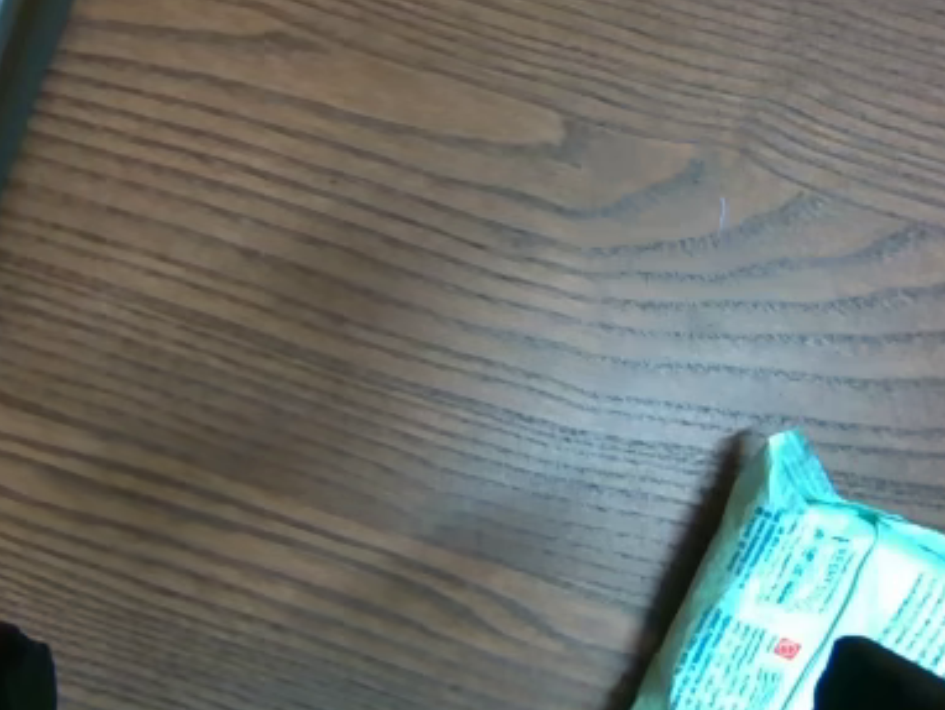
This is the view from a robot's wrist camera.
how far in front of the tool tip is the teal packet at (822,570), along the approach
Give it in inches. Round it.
The teal packet at (822,570) is 3 in ahead.

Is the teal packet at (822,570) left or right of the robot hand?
Pretty sure it's right.

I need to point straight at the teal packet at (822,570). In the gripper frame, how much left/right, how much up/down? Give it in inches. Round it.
Move 4 in right and 2 in down.

